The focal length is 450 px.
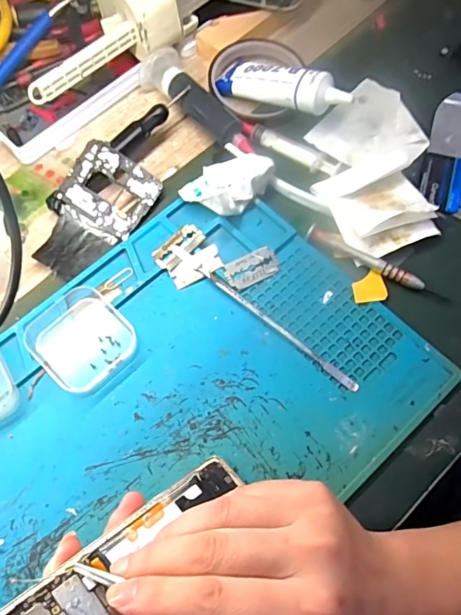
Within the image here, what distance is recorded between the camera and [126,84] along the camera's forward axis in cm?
42.8

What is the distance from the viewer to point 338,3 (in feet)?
1.588

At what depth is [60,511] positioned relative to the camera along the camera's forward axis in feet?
0.889

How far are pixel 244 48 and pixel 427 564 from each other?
440 mm

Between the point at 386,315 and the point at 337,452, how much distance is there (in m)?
0.107

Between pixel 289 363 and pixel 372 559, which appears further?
pixel 289 363

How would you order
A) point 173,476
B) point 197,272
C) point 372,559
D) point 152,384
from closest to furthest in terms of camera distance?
point 372,559 → point 173,476 → point 152,384 → point 197,272

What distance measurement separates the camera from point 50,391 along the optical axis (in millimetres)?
308

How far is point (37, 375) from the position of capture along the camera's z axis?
31.3 cm

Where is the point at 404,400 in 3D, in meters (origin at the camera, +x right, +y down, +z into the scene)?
(0.117, 0.065, 0.299)

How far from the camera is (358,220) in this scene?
35.1 centimetres

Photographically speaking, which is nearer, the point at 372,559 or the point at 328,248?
the point at 372,559

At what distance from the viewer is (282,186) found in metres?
0.376

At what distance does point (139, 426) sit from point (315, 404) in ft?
0.398

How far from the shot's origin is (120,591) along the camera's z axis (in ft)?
0.600

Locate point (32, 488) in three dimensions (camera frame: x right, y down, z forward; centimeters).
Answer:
(-13.0, 11.9, 27.8)

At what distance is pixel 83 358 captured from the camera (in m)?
0.315

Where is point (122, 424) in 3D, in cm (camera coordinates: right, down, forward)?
(-7.4, 8.1, 29.6)

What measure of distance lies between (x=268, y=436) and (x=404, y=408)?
9.4 centimetres

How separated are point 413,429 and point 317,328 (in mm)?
94

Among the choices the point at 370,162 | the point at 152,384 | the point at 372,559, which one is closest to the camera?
the point at 372,559

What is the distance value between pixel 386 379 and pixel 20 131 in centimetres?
37.4

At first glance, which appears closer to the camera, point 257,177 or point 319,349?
point 319,349
